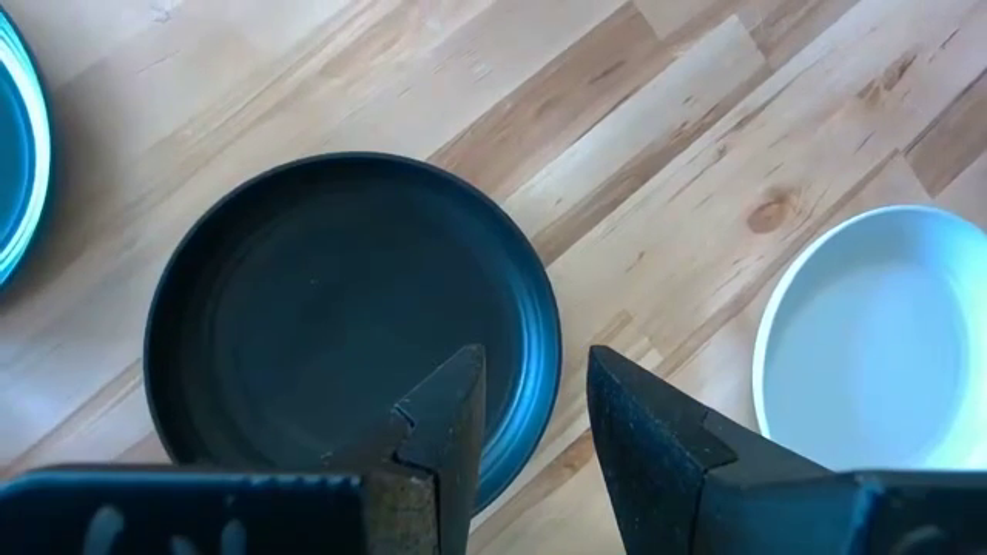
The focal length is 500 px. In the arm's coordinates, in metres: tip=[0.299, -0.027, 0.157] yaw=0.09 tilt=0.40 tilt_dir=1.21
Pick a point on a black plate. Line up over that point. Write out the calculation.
Black plate: pixel (355, 267)
Where the gripper would land: (461, 320)
Gap right in the picture ≈ -0.057 m
Gap up in the picture ≈ 0.028 m
Picture right, in the arm's axes = (cos(yaw), sin(yaw)) = (cos(0.09), sin(0.09)) = (0.996, 0.090)
Picture up, in the arm's axes = (-sin(yaw), cos(yaw)) = (-0.090, 0.996)
Move = gap right × picture right + gap up × picture up = -0.057 × (0.996, 0.090) + 0.028 × (-0.090, 0.996) = (-0.059, 0.023) m
New position = tip + move = (0.299, -0.027) + (-0.059, 0.023) = (0.240, -0.004) m
Distance to move = √((-0.059)² + 0.023²) = 0.063 m
Lined up already (within 0.02 m)? 0.063 ≥ 0.02, so no
